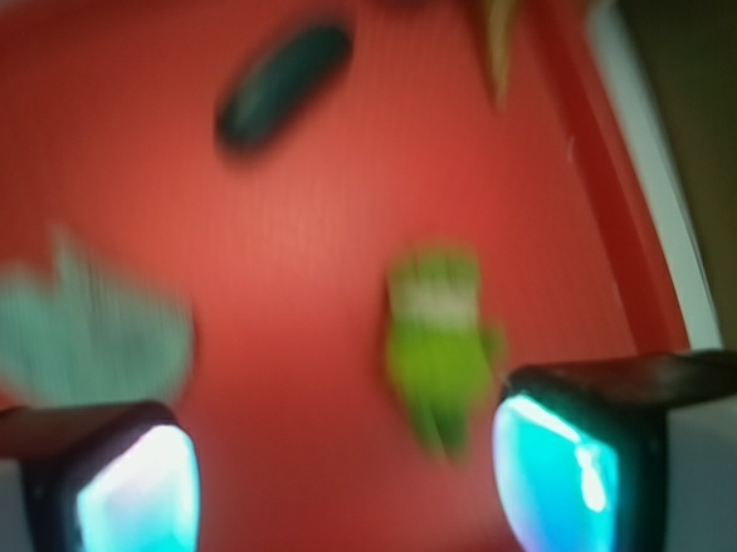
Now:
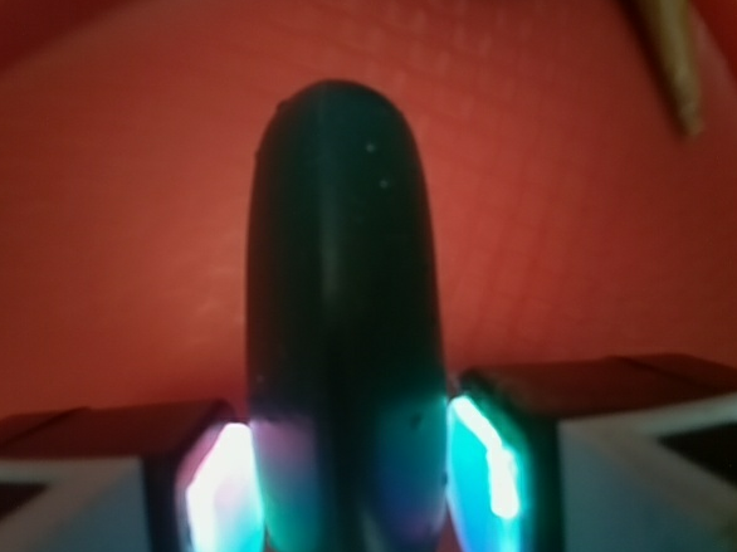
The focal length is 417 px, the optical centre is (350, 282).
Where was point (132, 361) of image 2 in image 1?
[178, 156]
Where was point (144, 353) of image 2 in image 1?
[185, 153]
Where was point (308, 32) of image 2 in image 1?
out of view
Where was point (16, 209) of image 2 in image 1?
[121, 63]
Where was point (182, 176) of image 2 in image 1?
[219, 60]
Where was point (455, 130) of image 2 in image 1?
[375, 59]
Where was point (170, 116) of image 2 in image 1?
[216, 26]
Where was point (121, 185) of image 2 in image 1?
[184, 59]
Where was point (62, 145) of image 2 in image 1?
[153, 32]
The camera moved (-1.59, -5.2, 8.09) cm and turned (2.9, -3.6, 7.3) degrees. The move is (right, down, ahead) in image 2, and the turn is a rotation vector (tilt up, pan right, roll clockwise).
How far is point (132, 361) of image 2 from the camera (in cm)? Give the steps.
Match in image 1: (178, 156)
Lens distortion: small
Without the rotation = (178, 156) rotated by (-2.9, 3.6, -7.3) degrees = (197, 202)
Shift in y = 202 - 361 = -159 px
Pixels from centre = 202 - 282 = -80 px
Depth = (focal length * move down - pixels from centre * move ahead) / shift = (417 * (-5.2) - (-80) * 8.09) / (-159) = (-2168.4 - (-647.2)) / (-159) = -1521.2 / (-159) = 9.6 cm
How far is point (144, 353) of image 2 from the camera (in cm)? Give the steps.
Match in image 1: (185, 153)
Lens distortion: small
Without the rotation = (185, 153) rotated by (-2.9, 3.6, -7.3) degrees = (203, 198)
Shift in y = 198 - 353 = -155 px
Pixels from centre = 198 - 282 = -84 px
Depth = (focal length * move down - pixels from centre * move ahead) / shift = (417 * (-5.2) - (-84) * 8.09) / (-155) = (-2168.4 - (-679.56)) / (-155) = -1488.84 / (-155) = 9.6 cm
